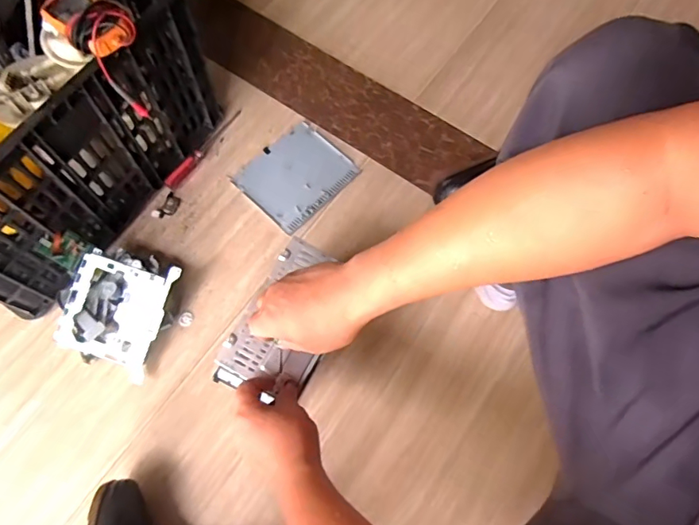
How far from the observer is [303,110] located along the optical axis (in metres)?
0.92

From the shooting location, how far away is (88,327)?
722 millimetres

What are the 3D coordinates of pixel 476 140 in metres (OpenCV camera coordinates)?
(0.242, -0.231, 0.915)

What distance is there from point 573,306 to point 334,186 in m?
0.53

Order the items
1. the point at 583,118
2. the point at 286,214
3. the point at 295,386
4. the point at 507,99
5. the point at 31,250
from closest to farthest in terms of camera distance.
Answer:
the point at 583,118 → the point at 295,386 → the point at 31,250 → the point at 286,214 → the point at 507,99

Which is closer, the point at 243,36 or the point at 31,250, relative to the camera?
the point at 31,250

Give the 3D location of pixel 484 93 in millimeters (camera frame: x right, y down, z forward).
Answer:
(264, -329, 940)

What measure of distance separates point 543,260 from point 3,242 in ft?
2.16

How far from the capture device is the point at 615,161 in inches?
11.08

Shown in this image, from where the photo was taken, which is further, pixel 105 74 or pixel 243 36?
pixel 243 36

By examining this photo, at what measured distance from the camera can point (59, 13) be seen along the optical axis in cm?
60.3

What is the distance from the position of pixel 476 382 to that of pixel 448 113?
512 mm

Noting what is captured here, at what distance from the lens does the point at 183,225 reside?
82.4cm

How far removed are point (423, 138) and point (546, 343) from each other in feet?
1.88

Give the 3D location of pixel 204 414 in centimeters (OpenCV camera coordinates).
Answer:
(-21.3, 22.4, 70.9)

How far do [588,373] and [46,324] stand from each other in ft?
2.52

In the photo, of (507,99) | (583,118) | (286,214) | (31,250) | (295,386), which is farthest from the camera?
(507,99)

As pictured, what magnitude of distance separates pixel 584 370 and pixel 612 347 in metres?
0.03

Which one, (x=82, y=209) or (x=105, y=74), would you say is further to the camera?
(x=82, y=209)

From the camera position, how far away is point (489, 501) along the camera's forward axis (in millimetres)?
701

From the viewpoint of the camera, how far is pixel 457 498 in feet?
2.30

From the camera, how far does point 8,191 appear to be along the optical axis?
60.8cm

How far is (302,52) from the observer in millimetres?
975
